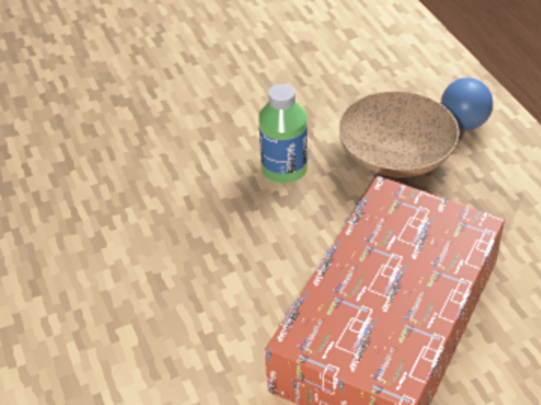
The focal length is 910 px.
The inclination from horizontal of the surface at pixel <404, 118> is 41 deg.
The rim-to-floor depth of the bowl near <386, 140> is 44 millimetres.
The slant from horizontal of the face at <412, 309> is 0 deg.
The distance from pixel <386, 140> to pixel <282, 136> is 162 millimetres.
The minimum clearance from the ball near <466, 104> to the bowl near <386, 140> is 7 millimetres.
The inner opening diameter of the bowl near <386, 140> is 141 millimetres.
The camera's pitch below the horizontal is 46 deg.
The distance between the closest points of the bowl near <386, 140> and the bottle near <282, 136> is 38 millimetres.
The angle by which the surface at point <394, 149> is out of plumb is 90 deg.
